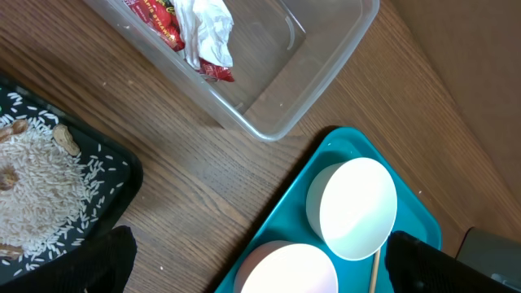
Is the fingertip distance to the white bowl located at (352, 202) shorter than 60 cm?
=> yes
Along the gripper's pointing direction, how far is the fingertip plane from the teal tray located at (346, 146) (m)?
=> ~0.246 m
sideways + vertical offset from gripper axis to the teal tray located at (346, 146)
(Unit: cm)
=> right: 11.3 cm / down: 8.1 cm
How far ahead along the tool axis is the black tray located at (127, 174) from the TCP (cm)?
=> ~13.5 cm
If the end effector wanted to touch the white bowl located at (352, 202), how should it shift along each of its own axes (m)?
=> right: 0.118 m / down: 0.143 m / forward: 0.206 m
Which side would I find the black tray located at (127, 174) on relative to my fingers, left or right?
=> left
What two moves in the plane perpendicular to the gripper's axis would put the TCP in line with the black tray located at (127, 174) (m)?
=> left: 0.122 m / down: 0.057 m
